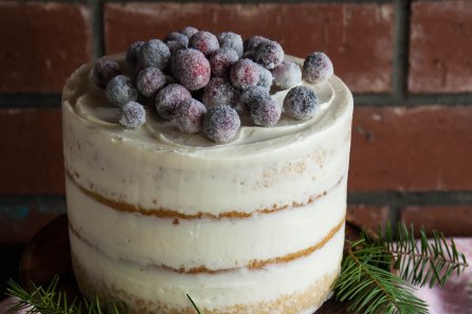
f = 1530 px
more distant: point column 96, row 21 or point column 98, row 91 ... point column 96, row 21
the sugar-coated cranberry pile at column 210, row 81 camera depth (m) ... 0.808
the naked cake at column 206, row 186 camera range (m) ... 0.781
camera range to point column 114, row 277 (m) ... 0.829
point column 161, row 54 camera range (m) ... 0.815
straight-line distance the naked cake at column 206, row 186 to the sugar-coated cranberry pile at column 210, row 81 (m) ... 0.063
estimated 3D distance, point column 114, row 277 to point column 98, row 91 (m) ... 0.103
